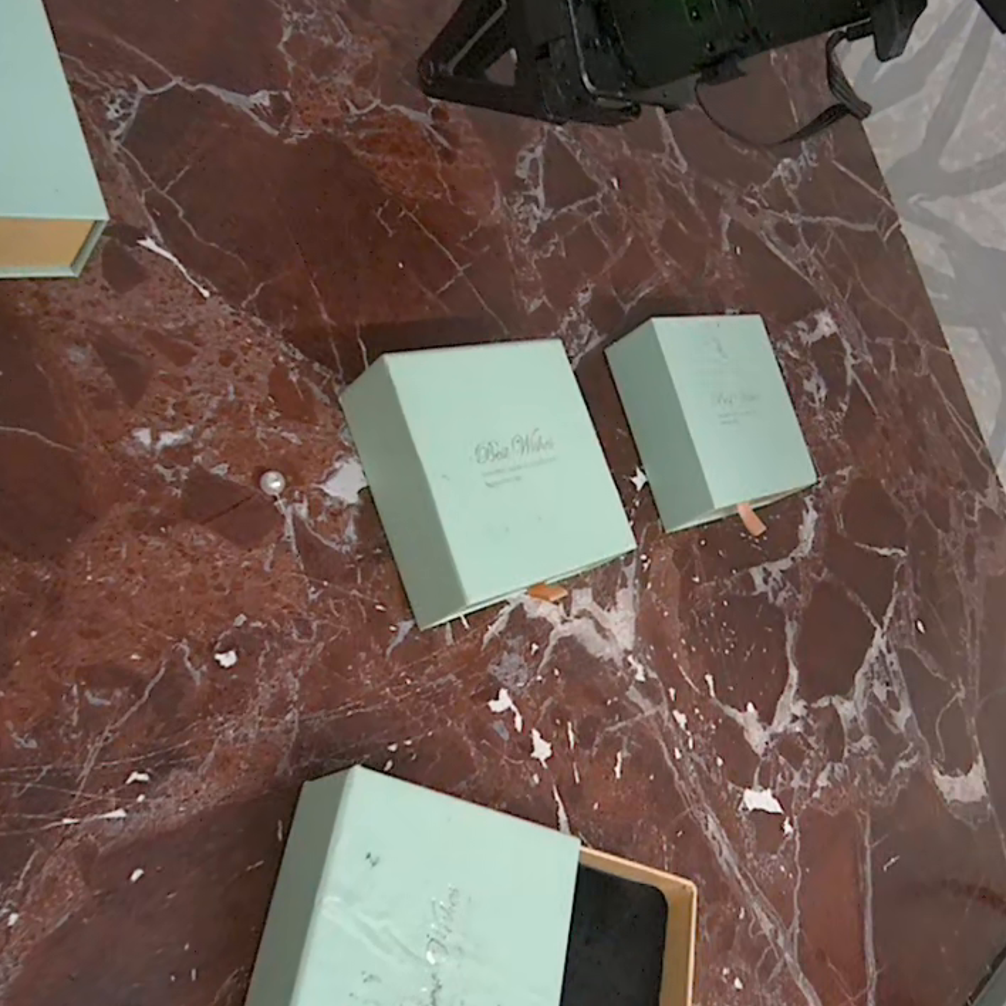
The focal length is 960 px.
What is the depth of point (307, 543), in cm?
34.0
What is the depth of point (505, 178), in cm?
47.0
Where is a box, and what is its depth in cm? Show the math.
Location: (472, 422)
Opposite edges: (444, 350), (526, 585)
Span in the image = sqrt((526 - 444)^2 + (585 - 350)^2) = 249 px
Real span: about 8.9 cm
Depth = focal length * real span / span in the image = 960 * 8.9 / 249 = 34.3 cm
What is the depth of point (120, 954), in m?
0.27
